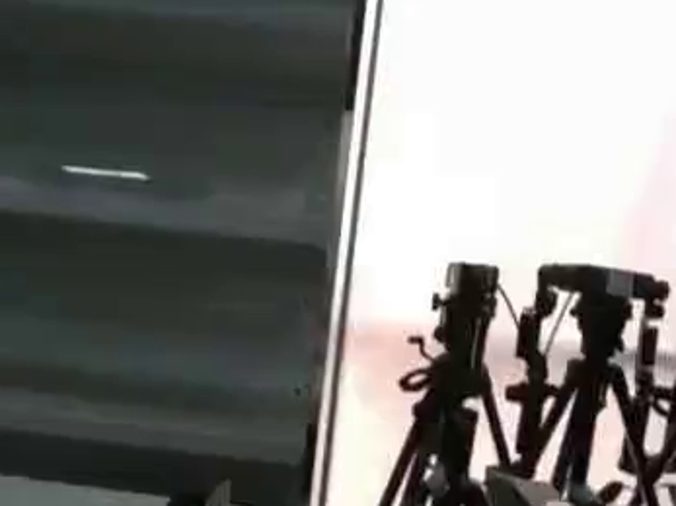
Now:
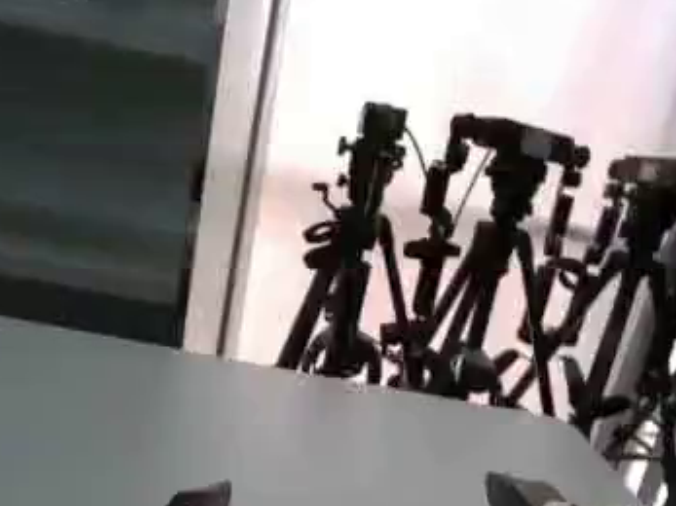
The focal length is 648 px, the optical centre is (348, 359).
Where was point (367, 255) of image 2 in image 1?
[468, 403]
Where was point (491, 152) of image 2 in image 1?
[575, 295]
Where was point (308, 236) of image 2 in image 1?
[404, 385]
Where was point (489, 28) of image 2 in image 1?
[549, 180]
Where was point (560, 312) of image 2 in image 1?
[658, 439]
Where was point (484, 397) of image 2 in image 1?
out of view
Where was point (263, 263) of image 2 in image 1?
[356, 412]
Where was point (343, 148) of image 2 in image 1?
[437, 304]
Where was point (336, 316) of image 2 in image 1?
[442, 463]
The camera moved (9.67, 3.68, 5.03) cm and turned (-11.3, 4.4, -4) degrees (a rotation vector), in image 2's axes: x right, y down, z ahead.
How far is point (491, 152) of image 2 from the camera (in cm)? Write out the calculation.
Match in image 1: (575, 295)
Lens distortion: small
Without the rotation = (575, 295) rotated by (11.3, -4.4, 4) degrees = (536, 180)
Parallax in x = 536 - 491 = 45 px
Pixels from centre = 536 - 348 = 188 px
Depth = (focal length * move right - pixels from centre * move ahead) / parallax = (648 * 9.67 - 188 * 5.03) / 45 = (6266.16 - 945.64) / 45 = 5320.52 / 45 = 118.2 cm
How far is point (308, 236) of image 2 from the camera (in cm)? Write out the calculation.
Match in image 1: (404, 385)
Lens distortion: small
Without the rotation = (404, 385) rotated by (11.3, -4.4, 4) degrees = (357, 259)
Parallax in x = 357 - 308 = 49 px
Pixels from centre = 357 - 348 = 9 px
Depth = (focal length * move right - pixels from centre * move ahead) / parallax = (648 * 9.67 - 9 * 5.03) / 49 = (6266.16 - 45.27) / 49 = 6220.89 / 49 = 127.0 cm
